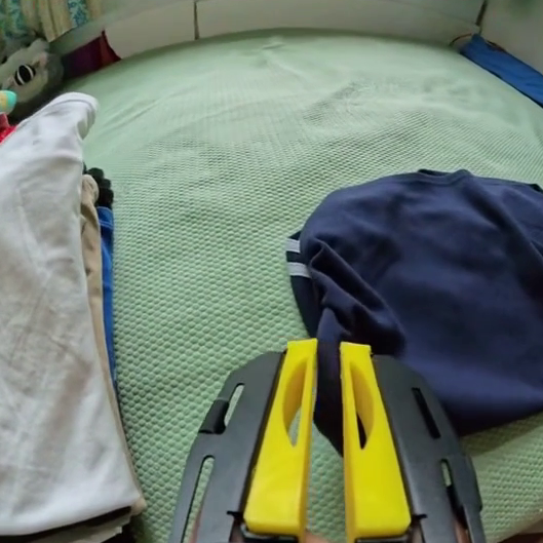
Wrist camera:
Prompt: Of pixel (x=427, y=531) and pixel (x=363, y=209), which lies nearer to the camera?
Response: Pixel (x=427, y=531).

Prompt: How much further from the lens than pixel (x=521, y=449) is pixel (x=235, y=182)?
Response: 21.0 cm.

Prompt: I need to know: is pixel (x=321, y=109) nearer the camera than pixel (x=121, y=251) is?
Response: No.

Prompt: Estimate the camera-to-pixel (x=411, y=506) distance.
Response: 4.6 cm.

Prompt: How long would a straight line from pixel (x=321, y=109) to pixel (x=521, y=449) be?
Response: 56.0 cm.

